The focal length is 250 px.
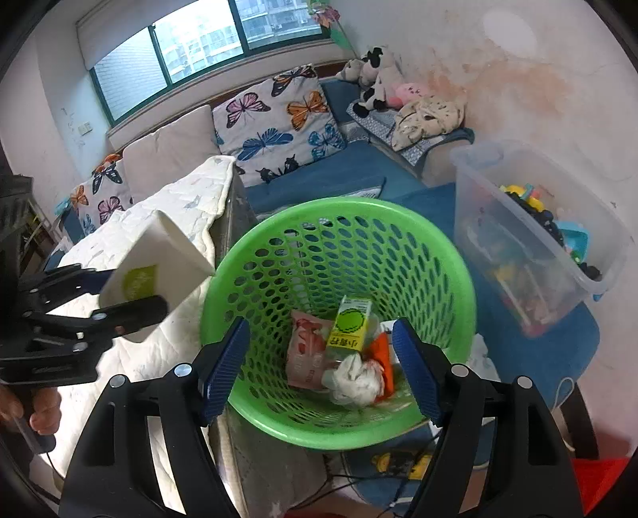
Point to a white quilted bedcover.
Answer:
(172,215)

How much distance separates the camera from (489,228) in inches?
17.04

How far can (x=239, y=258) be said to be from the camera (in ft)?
0.91

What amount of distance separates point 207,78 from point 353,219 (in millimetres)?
1902

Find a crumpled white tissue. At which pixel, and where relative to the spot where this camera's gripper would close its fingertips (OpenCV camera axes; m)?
[353, 381], offset (0.038, 0.111, 0.136)

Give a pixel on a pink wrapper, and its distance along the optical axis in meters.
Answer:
[305,351], 0.337 meters

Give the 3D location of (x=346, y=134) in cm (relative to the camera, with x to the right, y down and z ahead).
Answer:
(13.5, -65.2, 118.5)

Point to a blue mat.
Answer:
[566,343]

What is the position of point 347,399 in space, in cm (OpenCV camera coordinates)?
(3.6, 19.1, 29.1)

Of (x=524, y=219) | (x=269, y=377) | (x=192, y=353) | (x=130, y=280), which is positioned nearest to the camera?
(x=130, y=280)

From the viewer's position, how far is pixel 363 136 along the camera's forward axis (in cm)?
119.3

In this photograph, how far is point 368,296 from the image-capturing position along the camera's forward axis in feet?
1.36

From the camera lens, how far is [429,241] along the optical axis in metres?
0.25

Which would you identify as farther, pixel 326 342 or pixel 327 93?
pixel 327 93

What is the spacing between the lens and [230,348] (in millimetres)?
91

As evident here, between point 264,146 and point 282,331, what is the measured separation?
3.057 ft

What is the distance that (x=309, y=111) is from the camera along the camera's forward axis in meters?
1.02

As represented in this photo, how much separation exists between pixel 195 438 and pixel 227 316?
0.21 meters

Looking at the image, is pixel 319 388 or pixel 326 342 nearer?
pixel 319 388

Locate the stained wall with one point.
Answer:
(518,80)

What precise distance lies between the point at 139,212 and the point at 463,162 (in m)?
0.76

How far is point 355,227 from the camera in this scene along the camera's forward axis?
31.9 centimetres

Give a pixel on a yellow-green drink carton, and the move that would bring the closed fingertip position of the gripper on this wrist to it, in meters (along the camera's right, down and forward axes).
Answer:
(351,325), offset (0.045, 0.066, 0.229)
